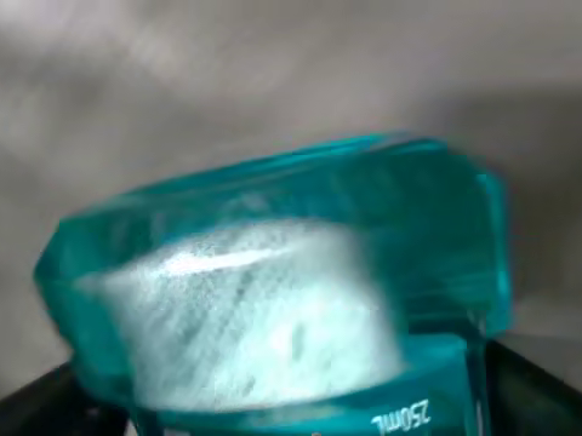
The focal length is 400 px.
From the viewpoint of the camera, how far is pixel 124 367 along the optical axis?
0.231ft

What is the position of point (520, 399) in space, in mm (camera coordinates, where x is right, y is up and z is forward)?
(39, -31, 66)

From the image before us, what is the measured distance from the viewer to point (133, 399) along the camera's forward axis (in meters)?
0.070

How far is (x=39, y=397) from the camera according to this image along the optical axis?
67 mm

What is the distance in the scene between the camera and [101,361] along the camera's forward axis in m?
0.071

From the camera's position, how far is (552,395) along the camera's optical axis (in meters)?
0.063

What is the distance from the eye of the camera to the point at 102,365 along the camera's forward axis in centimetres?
7.1

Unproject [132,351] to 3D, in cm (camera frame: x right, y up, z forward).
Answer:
(-2.8, -2.4, 7.0)

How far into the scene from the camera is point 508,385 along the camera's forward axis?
0.230 ft

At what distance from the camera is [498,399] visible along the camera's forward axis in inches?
2.83

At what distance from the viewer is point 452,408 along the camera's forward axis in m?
0.071
